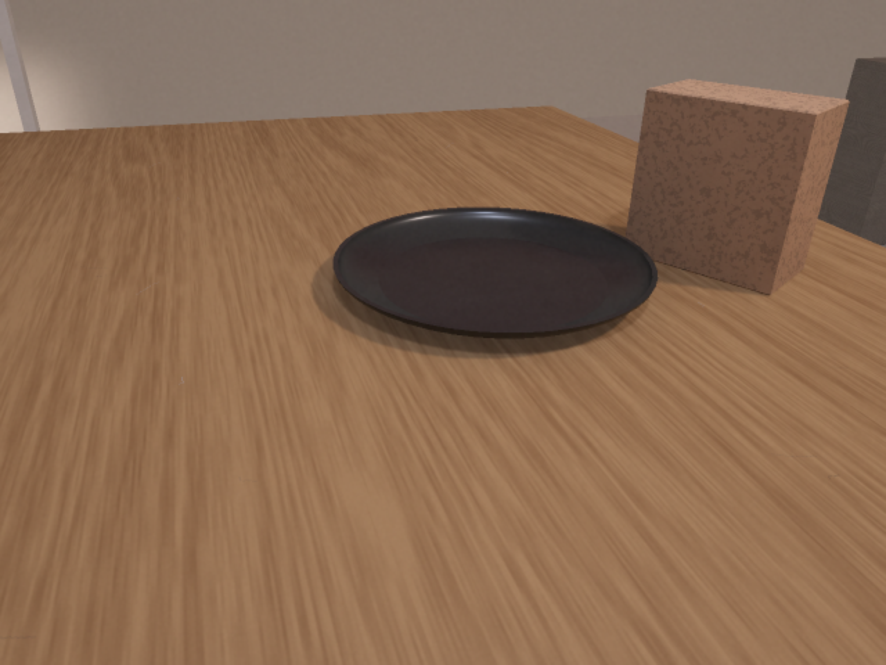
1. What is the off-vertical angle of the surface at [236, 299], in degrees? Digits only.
90
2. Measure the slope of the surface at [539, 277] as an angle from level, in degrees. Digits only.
0
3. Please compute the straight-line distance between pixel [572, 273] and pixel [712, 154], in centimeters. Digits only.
9
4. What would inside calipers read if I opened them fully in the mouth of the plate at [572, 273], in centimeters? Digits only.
15
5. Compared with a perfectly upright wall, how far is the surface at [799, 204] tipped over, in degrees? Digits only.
1
